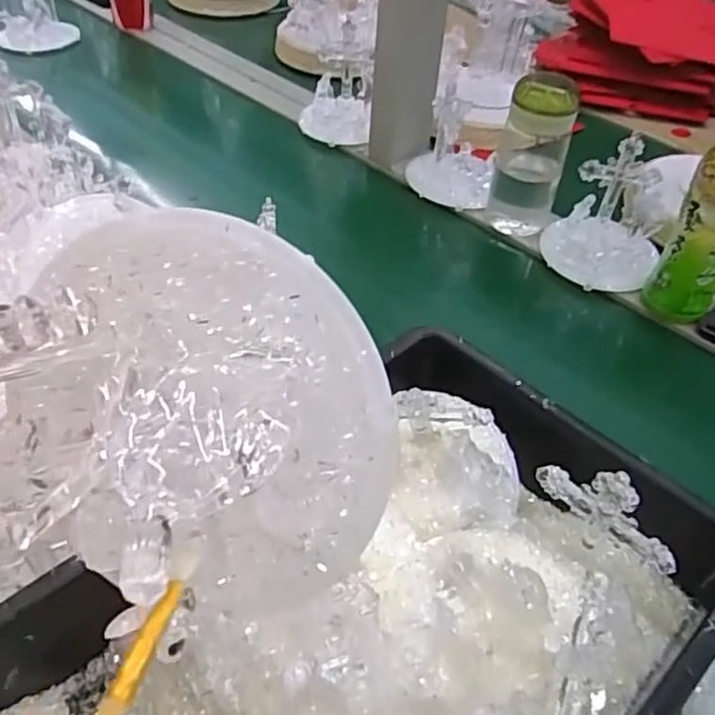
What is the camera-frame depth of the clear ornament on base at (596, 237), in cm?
70.8
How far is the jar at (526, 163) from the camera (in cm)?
74.5
